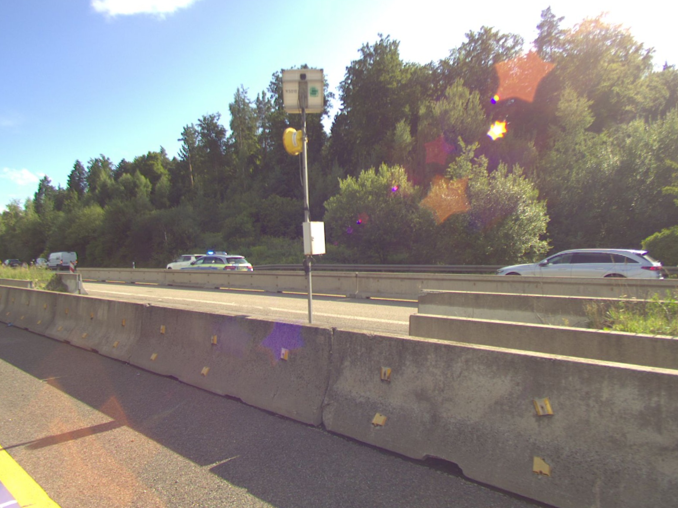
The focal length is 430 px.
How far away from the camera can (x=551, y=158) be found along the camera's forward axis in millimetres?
43757

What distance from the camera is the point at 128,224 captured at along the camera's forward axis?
60.6m

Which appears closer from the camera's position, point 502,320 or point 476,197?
point 502,320

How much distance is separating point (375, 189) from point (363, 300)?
58.3 ft

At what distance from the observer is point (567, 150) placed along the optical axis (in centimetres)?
3957

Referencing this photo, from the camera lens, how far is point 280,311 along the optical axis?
10.7 metres

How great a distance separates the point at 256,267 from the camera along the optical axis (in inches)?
740

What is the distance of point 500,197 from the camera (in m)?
25.2

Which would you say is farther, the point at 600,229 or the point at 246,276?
the point at 600,229

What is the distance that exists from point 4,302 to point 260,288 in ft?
26.9

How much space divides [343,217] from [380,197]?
283 centimetres

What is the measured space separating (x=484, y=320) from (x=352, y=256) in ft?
106

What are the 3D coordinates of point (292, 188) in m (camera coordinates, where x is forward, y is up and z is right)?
(71.20, 10.58, -7.77)

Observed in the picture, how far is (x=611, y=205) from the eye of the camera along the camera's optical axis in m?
35.5

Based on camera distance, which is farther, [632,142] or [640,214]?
[632,142]

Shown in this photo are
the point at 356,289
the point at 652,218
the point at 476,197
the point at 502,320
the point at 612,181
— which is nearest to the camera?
the point at 502,320

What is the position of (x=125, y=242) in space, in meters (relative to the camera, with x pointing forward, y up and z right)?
(58.17, 1.62, -29.67)

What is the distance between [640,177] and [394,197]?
20.7m

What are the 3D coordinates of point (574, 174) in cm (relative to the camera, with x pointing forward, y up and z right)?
(3970, 686, 2095)

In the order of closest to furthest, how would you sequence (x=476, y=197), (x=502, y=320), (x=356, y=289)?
(x=502, y=320)
(x=356, y=289)
(x=476, y=197)

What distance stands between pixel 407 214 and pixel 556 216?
15321mm

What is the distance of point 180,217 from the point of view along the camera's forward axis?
52778mm

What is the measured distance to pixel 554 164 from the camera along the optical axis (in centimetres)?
4225
